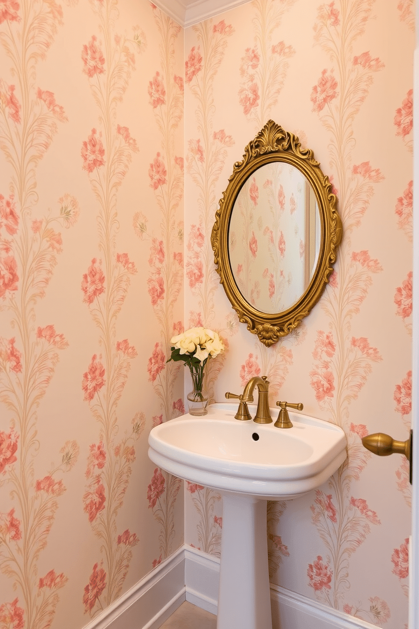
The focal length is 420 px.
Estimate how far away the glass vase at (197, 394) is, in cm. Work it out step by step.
Edges: (193, 367), (201, 415)
Actual size ≈ 19.2 cm
Size in pixels = √((201 - 193)² + (415 - 367)²) = 49 px
Depth = focal length × actual size / size in pixels = 420 × 19.2 / 49 = 164.6 cm
